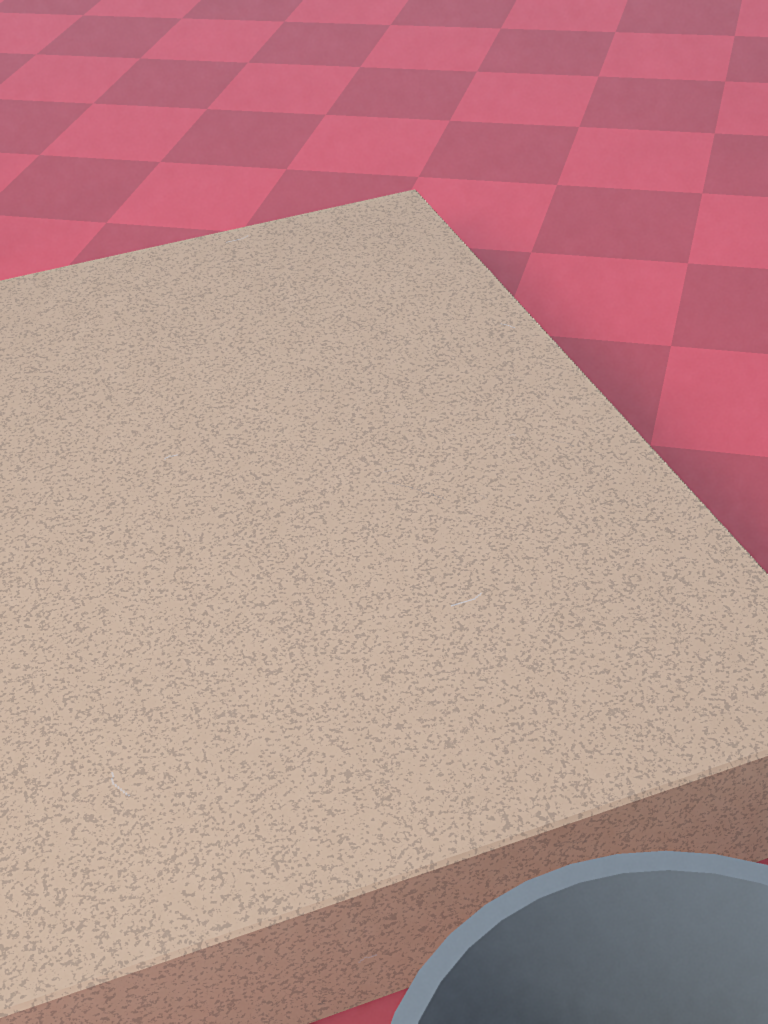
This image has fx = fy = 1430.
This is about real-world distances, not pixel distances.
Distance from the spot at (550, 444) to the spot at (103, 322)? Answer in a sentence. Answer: It comes to 0.135m.
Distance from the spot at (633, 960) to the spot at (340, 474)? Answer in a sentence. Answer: It comes to 0.166m.
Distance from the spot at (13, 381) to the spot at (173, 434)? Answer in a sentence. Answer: It comes to 0.053m.
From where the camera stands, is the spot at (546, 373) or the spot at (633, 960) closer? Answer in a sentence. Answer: The spot at (633, 960) sits closer.
